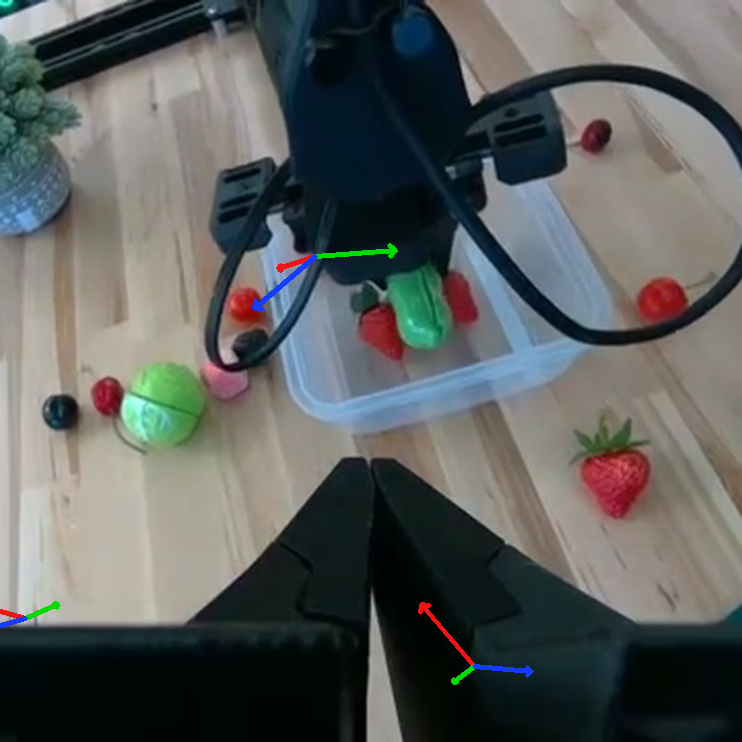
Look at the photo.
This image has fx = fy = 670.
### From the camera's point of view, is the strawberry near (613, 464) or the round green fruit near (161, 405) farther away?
the round green fruit

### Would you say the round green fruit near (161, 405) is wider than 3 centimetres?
yes

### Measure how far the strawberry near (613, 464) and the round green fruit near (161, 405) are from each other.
25.3 centimetres

